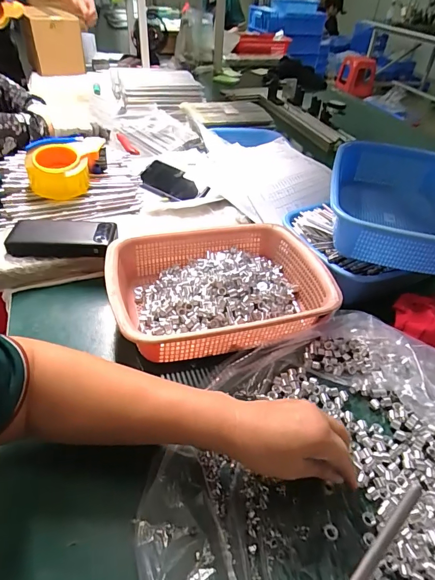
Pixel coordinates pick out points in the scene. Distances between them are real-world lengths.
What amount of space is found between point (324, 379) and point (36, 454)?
33.3 centimetres

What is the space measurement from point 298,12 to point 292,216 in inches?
82.31

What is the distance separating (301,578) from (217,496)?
9.6 cm

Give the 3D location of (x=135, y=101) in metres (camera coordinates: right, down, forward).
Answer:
(-0.244, -0.557, 1.110)

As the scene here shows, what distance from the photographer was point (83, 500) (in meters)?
0.35

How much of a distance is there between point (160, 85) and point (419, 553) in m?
1.23

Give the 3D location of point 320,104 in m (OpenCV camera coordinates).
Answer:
(0.327, -0.590, 1.194)

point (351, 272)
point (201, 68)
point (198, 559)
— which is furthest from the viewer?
point (201, 68)

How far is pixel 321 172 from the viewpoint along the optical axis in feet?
2.55

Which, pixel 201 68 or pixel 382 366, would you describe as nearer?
pixel 382 366

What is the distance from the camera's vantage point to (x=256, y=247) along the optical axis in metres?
0.62

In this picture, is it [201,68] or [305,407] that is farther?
[201,68]

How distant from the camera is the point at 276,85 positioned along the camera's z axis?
134.4 centimetres

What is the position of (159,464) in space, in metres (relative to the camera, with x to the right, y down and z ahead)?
(-0.057, 0.171, 0.369)

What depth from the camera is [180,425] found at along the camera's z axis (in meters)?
0.33

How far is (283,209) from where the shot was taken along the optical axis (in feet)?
2.38

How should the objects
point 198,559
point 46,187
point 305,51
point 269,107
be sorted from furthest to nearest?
point 305,51 > point 269,107 > point 46,187 > point 198,559

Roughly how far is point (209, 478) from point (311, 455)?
108 millimetres

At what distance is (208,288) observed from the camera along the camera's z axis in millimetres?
516

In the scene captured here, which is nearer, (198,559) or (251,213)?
(198,559)

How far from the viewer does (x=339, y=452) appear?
0.33m

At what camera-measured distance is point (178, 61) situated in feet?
5.30

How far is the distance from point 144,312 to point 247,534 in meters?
0.29
